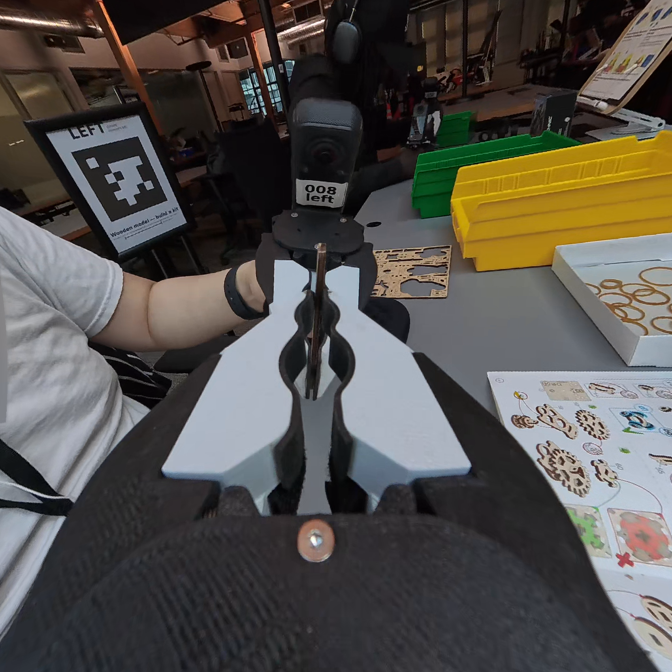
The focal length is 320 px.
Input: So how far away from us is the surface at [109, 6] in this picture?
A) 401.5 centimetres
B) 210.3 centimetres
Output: A
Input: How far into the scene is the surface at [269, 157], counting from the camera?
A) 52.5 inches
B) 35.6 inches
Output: A
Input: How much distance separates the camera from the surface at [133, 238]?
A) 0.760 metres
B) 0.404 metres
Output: A
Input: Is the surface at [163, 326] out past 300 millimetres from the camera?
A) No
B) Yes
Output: B
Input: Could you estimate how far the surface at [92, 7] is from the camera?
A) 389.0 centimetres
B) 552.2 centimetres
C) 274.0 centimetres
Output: A
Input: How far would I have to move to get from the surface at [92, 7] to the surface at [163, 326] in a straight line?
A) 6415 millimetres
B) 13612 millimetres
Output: A
